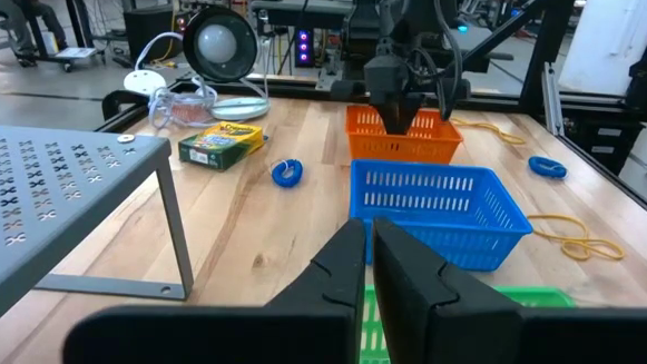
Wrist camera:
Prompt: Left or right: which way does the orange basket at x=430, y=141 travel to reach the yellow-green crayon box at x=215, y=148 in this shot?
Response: left

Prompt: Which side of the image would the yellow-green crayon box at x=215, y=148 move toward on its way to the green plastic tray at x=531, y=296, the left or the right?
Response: right

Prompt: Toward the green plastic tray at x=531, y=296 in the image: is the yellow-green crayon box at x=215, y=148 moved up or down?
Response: down

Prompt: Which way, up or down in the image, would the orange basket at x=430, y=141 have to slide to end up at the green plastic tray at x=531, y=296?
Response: down

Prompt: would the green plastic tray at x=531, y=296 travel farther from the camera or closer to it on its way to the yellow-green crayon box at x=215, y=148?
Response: farther

